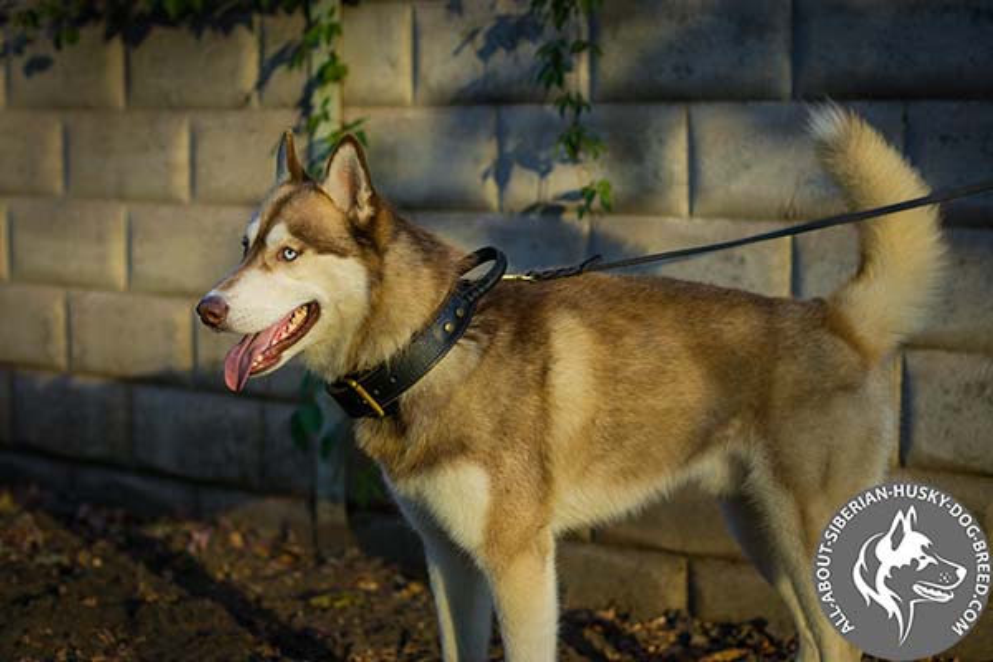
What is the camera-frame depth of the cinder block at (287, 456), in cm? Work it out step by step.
Opposite edges: (288, 404), (286, 493)
Physical size across the view ≈ 39.0 cm
Size in the image = √((288 - 286)² + (493 - 404)²) = 89 px
Focal length ≈ 1280 px
Depth = focal length · physical size / size in the image = 1280 · 39.0 / 89 = 560.9 cm
